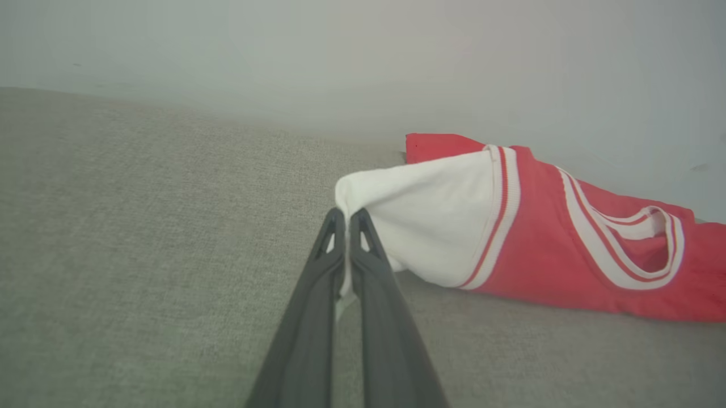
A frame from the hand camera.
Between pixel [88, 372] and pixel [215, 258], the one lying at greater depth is pixel [215, 258].
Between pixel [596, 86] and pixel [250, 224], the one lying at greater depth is pixel [596, 86].
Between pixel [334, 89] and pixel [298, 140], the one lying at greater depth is pixel [334, 89].
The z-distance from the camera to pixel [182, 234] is 16.9 centimetres.
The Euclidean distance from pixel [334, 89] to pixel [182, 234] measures 31.6 centimetres.
